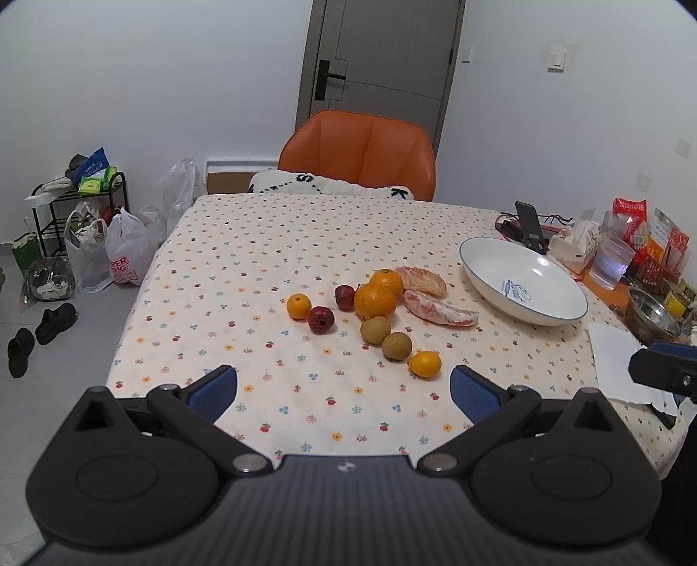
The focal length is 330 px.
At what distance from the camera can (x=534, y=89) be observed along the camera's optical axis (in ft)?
3.375

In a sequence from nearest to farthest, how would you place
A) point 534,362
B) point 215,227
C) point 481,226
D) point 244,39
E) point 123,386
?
point 123,386 < point 534,362 < point 215,227 < point 481,226 < point 244,39

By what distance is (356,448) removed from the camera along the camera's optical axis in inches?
8.44

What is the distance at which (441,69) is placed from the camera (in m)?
1.560

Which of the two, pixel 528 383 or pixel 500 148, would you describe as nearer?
pixel 528 383

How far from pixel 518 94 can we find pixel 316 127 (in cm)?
99.1

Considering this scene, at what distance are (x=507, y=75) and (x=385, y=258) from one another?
4.656 ft

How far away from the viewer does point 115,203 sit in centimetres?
143.0

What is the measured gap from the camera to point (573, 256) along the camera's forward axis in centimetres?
53.6

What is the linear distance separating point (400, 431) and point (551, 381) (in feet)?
0.625

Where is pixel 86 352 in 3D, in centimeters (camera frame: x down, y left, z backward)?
(26.5, 112.9, -105.5)

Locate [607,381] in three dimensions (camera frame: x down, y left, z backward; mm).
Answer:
(110, -319, -288)

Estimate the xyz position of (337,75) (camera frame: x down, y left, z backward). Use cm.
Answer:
(-117.4, 4.7, -149.0)

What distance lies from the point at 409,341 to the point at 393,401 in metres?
0.058

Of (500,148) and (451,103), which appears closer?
(500,148)

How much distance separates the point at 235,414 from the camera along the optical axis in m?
0.221

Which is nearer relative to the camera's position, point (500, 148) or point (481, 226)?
point (481, 226)

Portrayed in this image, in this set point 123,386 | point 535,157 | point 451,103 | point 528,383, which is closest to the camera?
point 123,386

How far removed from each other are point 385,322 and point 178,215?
5.011 feet

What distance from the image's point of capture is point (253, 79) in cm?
140.4

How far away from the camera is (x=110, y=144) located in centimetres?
134.8

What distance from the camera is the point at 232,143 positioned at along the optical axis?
5.217 ft

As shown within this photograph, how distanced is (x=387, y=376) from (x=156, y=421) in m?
0.221
